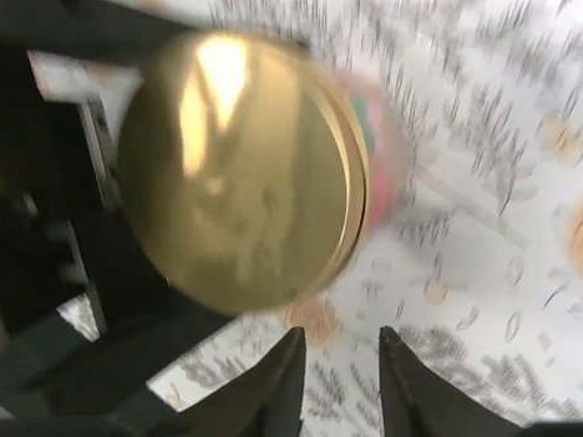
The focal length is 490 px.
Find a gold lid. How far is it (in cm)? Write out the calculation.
Location: (241, 177)
Opposite edges: (236, 34), (245, 311)
Size in pixels = √((245 - 236)² + (311 - 34)²) = 277 px
Real size ≈ 8.0 cm
Distance = focal length · real size / size in pixels = 490 · 8.0 / 277 = 14.2 cm
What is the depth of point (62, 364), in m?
0.148
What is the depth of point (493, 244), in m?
0.193
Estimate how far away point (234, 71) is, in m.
0.129
